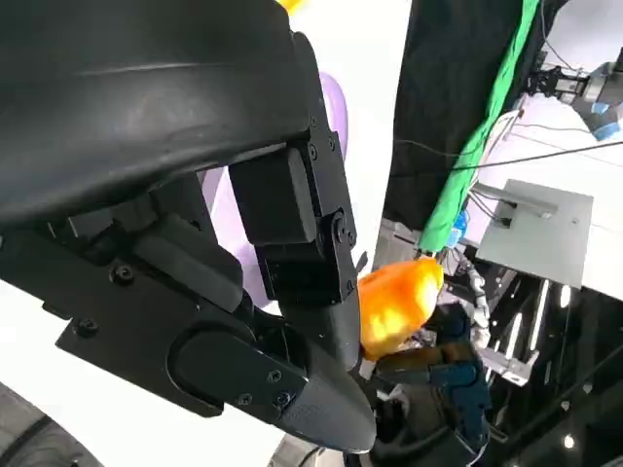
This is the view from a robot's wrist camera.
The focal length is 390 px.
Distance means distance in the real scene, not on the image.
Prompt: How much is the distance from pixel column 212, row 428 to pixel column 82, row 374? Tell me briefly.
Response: 0.240 m or so.

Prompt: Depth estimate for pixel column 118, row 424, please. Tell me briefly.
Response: That's 0.280 m.

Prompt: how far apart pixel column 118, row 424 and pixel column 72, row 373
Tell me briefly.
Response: About 0.075 m.

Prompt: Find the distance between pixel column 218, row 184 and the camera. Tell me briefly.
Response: It's about 0.258 m away.

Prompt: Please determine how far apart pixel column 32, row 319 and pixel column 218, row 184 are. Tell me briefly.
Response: It's about 0.128 m.

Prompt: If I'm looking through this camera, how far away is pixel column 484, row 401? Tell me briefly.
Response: It's 0.261 m away.

